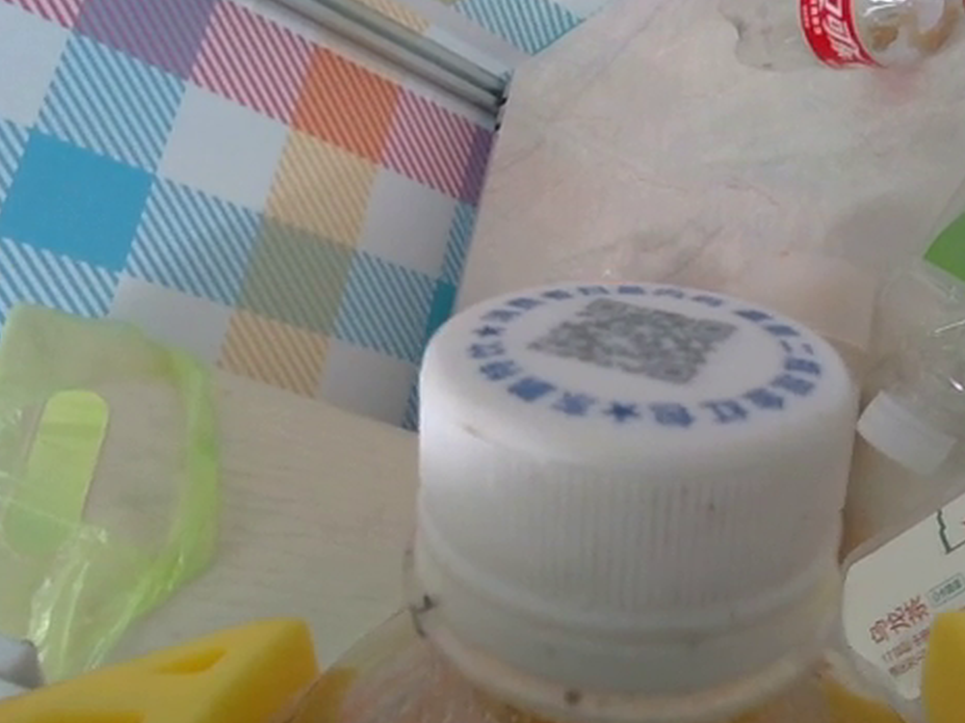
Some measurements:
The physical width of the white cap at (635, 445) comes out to 0.034 metres.
